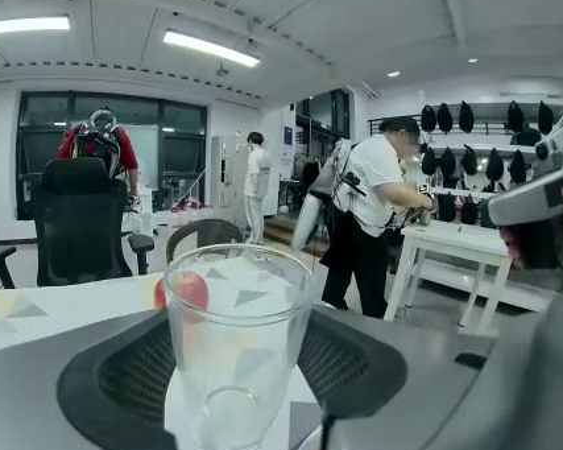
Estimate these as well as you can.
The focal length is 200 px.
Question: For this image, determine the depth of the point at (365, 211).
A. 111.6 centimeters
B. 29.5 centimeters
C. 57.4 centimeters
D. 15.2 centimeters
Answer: A

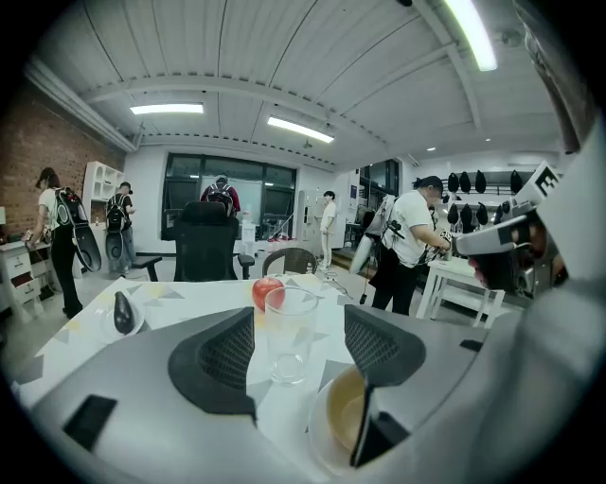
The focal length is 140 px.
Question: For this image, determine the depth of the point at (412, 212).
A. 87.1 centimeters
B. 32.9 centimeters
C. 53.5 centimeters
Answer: A

